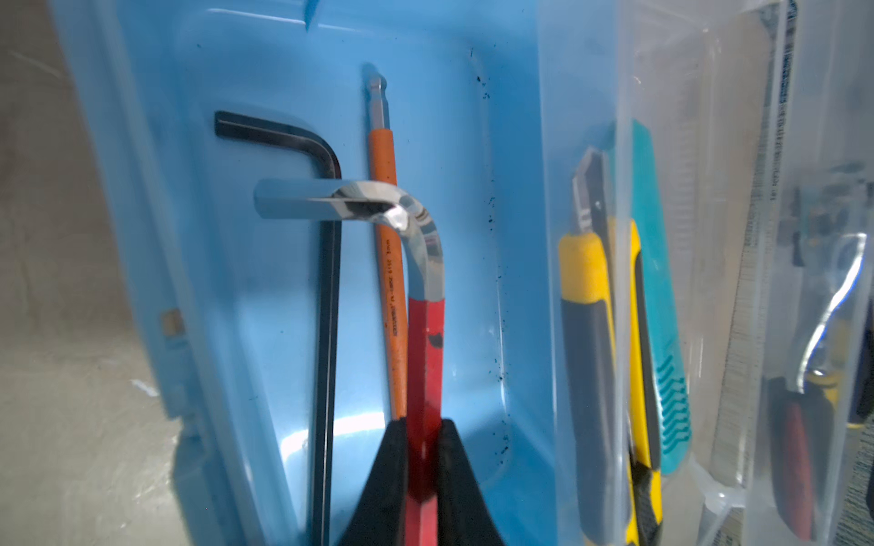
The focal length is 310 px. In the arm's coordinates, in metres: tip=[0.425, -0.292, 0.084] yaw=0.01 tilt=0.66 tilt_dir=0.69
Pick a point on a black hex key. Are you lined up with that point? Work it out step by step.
Black hex key: pixel (327, 283)
Spot straight below the gripper: (349, 369)
Error right in the image ≈ -0.011 m
Error up in the image ≈ 0.040 m
Image right, in the arm's axes = (cos(yaw), sin(yaw)) = (cos(0.01), sin(0.01)) = (1.000, 0.010)
Image up, in the arm's axes = (-sin(yaw), cos(yaw)) = (-0.010, 1.000)
Move = error right × image right + error up × image up = -0.011 × (1.000, 0.010) + 0.040 × (-0.010, 1.000) = (-0.011, 0.040) m
New position = tip + move = (0.425, -0.292) + (-0.011, 0.040) = (0.414, -0.252) m
Distance to move = √((-0.011)² + 0.040²) = 0.041 m
Lined up (within 0.02 m)? 0.041 ≥ 0.02, so no
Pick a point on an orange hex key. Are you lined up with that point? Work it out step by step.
Orange hex key: pixel (393, 287)
Spot straight below the gripper: (349, 369)
Error right in the image ≈ 0.019 m
Error up in the image ≈ 0.037 m
Image right, in the arm's axes = (cos(yaw), sin(yaw)) = (cos(0.01), sin(0.01)) = (1.000, 0.010)
Image up, in the arm's axes = (-sin(yaw), cos(yaw)) = (-0.010, 1.000)
Move = error right × image right + error up × image up = 0.019 × (1.000, 0.010) + 0.037 × (-0.010, 1.000) = (0.019, 0.037) m
New position = tip + move = (0.425, -0.292) + (0.019, 0.037) = (0.444, -0.255) m
Distance to move = √(0.019² + 0.037²) = 0.042 m
Lined up (within 0.02 m)? 0.042 ≥ 0.02, so no
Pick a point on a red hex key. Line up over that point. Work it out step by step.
Red hex key: pixel (425, 340)
Spot straight below the gripper: (349, 369)
Error right in the image ≈ -0.005 m (measured in the arm's xy plane; from this camera angle, the point appears right of the landing spot)
Error up in the image ≈ 0.033 m
Image right, in the arm's axes = (cos(yaw), sin(yaw)) = (cos(0.01), sin(0.01)) = (1.000, 0.010)
Image up, in the arm's axes = (-sin(yaw), cos(yaw)) = (-0.010, 1.000)
Move = error right × image right + error up × image up = -0.005 × (1.000, 0.010) + 0.033 × (-0.010, 1.000) = (-0.005, 0.033) m
New position = tip + move = (0.425, -0.292) + (-0.005, 0.033) = (0.420, -0.259) m
Distance to move = √((-0.005)² + 0.033²) = 0.033 m
Lined up to begin with (within 0.02 m)? 0.033 ≥ 0.02, so no
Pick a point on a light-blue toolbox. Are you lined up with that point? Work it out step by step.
Light-blue toolbox: pixel (228, 72)
Spot straight below the gripper: (349, 369)
Error right in the image ≈ -0.045 m
Error up in the image ≈ 0.113 m
Image right, in the arm's axes = (cos(yaw), sin(yaw)) = (cos(0.01), sin(0.01)) = (1.000, 0.010)
Image up, in the arm's axes = (-sin(yaw), cos(yaw)) = (-0.010, 1.000)
Move = error right × image right + error up × image up = -0.045 × (1.000, 0.010) + 0.113 × (-0.010, 1.000) = (-0.046, 0.113) m
New position = tip + move = (0.425, -0.292) + (-0.046, 0.113) = (0.379, -0.179) m
Distance to move = √((-0.046)² + 0.113²) = 0.122 m
Lined up (within 0.02 m)? 0.122 ≥ 0.02, so no
